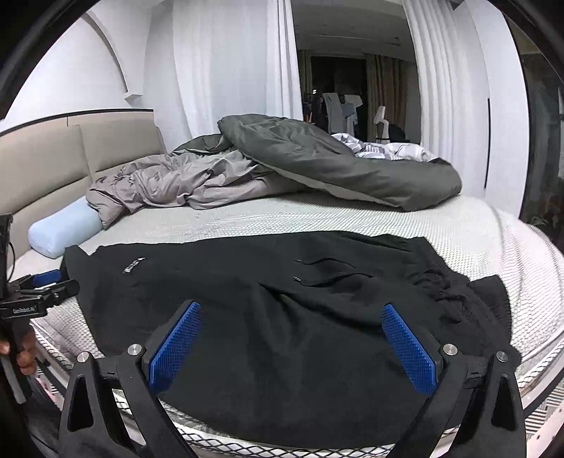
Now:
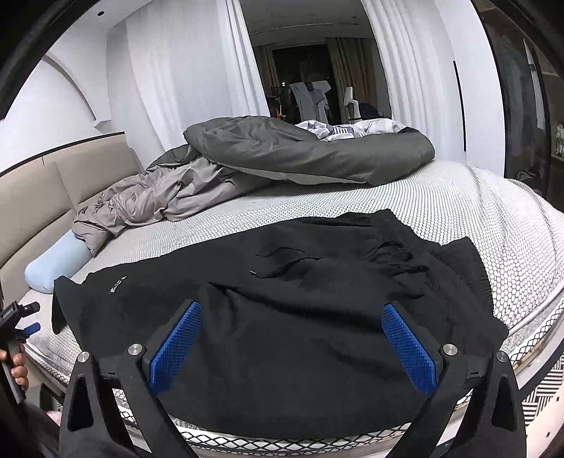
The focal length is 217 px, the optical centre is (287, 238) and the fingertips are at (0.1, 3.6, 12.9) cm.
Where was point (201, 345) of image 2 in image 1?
[245, 346]
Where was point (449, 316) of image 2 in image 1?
[480, 341]
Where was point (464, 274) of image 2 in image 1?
[493, 308]
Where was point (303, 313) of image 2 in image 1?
[357, 325]
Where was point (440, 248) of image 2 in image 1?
[473, 282]
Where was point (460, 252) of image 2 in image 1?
[490, 287]
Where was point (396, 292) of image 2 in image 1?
[441, 316]
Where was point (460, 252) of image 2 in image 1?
[490, 288]
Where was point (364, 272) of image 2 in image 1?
[415, 295]
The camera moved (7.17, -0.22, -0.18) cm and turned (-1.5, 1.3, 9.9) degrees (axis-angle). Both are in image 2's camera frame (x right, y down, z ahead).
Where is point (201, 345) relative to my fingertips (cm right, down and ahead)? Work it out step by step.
In image 1: (245, 346)
Lens distortion: too large to triangulate
Estimated depth: about 18.1 cm
Right of the camera: about -8.5 cm
Down from the camera: about 10.4 cm
From the fingertips = (right, down, depth) - fingertips = (-8.5, 10.4, 18.1) - (0.1, 3.6, 12.9) = (-8.6, 6.8, 5.2) cm
Between the fingers? no
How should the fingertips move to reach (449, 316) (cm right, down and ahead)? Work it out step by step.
In image 1: (480, 341)
Lens distortion: too large to triangulate
Estimated depth: about 15.4 cm
Right of the camera: about 15.5 cm
Down from the camera: about 7.4 cm
From the fingertips = (right, down, depth) - fingertips = (15.5, 7.4, 15.4) - (0.1, 3.6, 12.9) = (15.4, 3.8, 2.5) cm
Between the fingers? no
